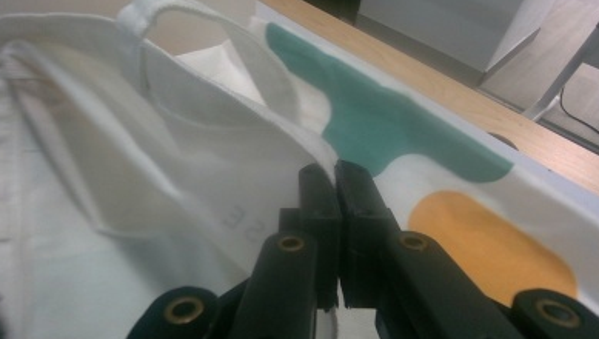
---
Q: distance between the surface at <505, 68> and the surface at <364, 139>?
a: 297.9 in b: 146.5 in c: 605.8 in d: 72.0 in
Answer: d
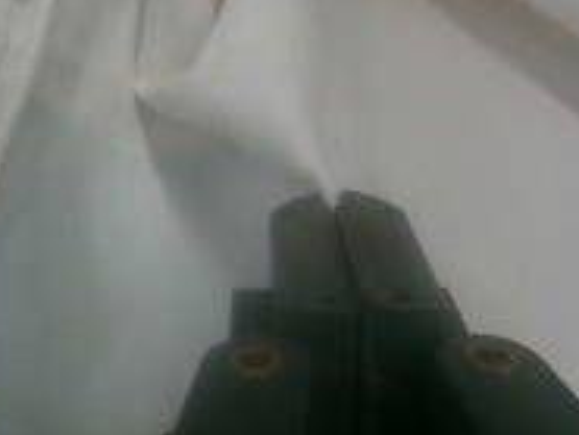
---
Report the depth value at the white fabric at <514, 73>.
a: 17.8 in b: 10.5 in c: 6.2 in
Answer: c
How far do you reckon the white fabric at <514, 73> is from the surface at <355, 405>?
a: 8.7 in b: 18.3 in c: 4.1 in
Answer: c
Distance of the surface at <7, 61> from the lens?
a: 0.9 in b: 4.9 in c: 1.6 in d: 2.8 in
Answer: b
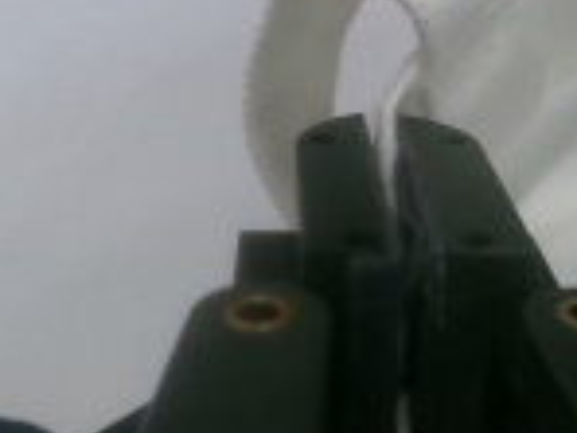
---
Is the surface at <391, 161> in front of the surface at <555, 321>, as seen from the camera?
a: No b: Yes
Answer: a
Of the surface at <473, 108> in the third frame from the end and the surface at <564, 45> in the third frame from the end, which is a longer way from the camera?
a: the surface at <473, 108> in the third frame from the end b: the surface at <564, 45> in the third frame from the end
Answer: b
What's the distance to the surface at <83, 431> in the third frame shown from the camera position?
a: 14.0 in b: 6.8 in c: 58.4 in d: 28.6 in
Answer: b
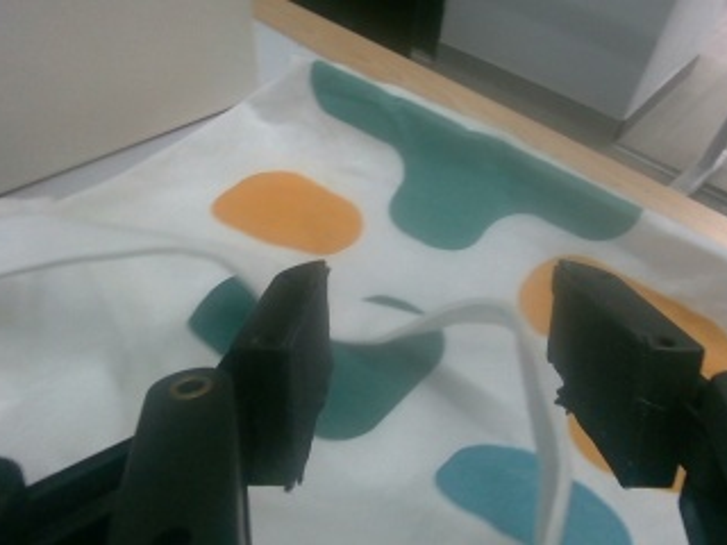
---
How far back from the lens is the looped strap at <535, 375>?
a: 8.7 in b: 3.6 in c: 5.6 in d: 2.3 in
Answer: a
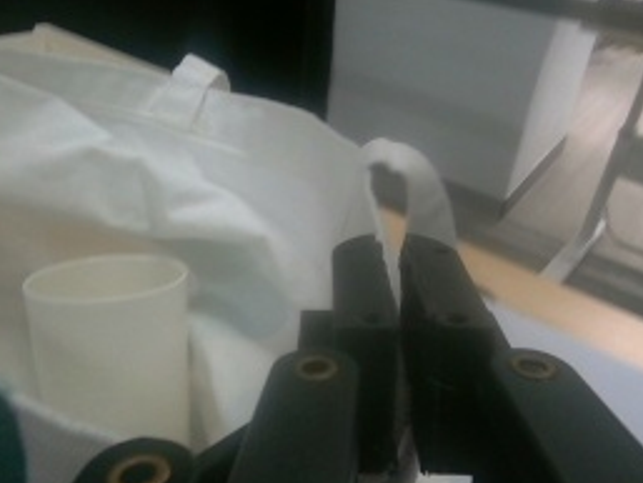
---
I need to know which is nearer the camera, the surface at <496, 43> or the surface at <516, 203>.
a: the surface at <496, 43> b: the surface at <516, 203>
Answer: a
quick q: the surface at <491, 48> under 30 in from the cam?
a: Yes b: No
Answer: b
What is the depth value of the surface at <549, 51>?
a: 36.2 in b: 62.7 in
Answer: b
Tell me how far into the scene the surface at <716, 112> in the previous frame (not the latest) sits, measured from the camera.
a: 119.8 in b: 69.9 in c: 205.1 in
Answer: b
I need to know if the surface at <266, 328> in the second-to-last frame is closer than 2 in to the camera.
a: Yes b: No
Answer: b
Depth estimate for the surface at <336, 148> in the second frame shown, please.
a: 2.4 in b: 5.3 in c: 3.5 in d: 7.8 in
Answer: b
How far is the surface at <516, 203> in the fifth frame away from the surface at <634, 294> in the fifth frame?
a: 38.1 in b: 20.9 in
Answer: b
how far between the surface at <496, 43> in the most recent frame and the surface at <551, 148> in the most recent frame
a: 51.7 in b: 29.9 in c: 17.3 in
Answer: b
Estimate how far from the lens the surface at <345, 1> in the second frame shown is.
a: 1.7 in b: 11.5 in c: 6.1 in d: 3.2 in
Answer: c
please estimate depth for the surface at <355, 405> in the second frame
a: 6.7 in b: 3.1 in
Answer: b
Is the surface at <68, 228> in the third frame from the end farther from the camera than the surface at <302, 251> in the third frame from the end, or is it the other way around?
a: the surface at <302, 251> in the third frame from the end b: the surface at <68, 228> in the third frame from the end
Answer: b
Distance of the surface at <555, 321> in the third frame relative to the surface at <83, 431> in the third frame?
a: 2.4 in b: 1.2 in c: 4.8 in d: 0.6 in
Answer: c
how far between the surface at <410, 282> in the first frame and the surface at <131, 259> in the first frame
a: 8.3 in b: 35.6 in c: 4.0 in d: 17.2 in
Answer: a
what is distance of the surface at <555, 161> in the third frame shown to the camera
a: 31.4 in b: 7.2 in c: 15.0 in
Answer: b
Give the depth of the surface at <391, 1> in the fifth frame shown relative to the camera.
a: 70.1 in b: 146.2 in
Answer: a
